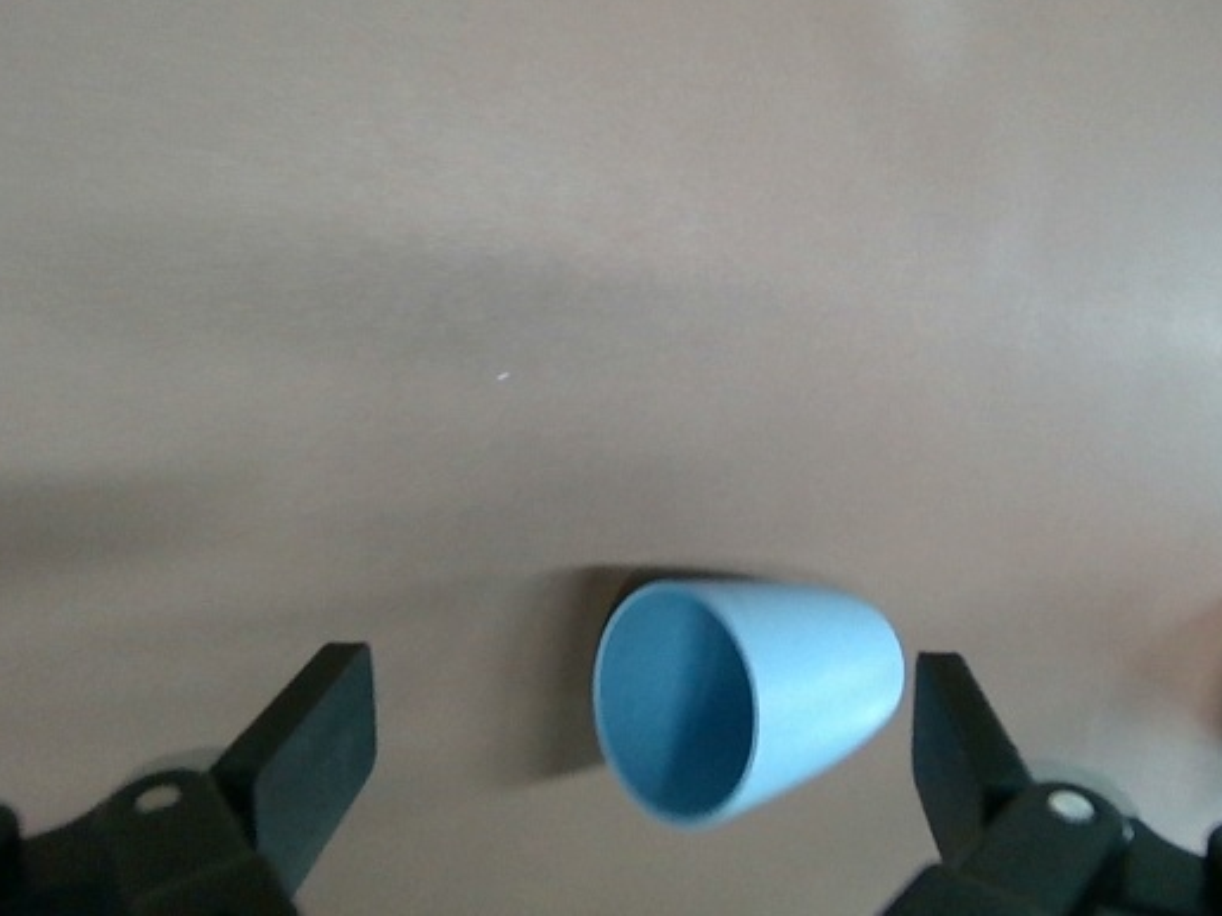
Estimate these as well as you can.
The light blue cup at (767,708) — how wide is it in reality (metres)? 0.072 m
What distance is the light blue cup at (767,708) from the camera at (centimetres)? 28.5 cm
